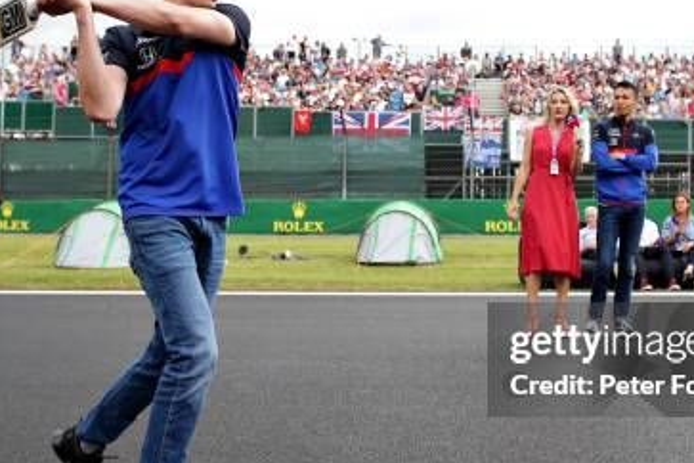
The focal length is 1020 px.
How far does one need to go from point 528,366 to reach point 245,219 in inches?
659

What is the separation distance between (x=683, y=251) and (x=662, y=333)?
5239 mm

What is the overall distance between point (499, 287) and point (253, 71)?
25215 millimetres

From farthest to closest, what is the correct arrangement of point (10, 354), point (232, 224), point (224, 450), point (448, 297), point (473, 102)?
point (473, 102) > point (232, 224) > point (448, 297) > point (10, 354) > point (224, 450)

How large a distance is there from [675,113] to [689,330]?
77.2 ft

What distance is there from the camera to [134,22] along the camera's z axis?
9.57 feet

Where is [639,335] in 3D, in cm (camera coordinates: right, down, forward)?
(216, 77, 747)

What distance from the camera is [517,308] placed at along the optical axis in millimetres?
8830

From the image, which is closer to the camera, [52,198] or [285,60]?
[52,198]

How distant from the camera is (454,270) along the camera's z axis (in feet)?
47.9

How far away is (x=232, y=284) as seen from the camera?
13.0 m

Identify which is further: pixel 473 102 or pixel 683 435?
pixel 473 102

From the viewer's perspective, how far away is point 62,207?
2324 cm

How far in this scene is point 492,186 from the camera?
24.1 metres

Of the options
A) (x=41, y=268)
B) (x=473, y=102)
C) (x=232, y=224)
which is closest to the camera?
(x=41, y=268)

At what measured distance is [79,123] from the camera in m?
29.4

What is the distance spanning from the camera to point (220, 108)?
323cm

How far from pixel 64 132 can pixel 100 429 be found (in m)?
27.1

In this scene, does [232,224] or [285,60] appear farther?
[285,60]

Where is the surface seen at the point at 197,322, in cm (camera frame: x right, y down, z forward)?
(-45, 28, 312)

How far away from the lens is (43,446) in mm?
4492

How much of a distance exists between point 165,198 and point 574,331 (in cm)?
506

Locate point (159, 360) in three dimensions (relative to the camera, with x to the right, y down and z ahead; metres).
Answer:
(-0.61, 0.42, 3.33)
